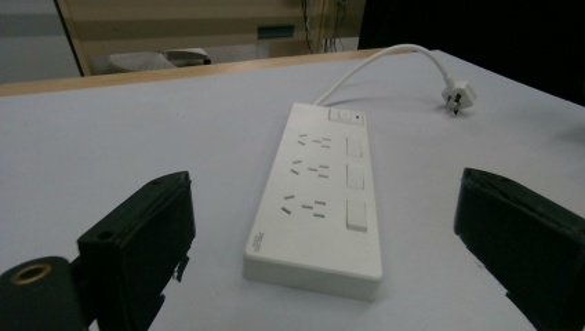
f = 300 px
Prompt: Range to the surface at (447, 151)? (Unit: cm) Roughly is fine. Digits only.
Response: 34

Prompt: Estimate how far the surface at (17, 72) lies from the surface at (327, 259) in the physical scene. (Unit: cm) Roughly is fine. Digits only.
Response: 151

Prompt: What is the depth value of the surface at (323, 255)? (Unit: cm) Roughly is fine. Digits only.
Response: 19

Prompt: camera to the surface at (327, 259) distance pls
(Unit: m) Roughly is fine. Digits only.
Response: 0.18

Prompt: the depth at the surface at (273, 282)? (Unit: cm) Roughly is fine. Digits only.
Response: 19

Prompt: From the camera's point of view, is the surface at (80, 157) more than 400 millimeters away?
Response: no

